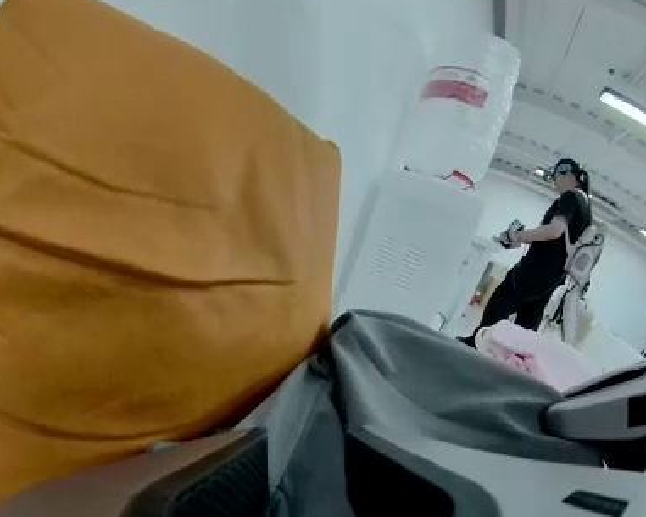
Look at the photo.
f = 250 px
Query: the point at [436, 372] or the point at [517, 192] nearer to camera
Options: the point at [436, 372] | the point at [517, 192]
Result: the point at [436, 372]
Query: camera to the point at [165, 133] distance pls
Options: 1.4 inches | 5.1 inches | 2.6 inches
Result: 5.1 inches
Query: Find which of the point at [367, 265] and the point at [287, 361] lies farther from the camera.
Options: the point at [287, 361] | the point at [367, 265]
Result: the point at [367, 265]
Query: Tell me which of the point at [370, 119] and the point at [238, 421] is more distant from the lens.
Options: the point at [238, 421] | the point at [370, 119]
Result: the point at [370, 119]
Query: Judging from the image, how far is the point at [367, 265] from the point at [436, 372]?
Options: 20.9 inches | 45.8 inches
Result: 20.9 inches
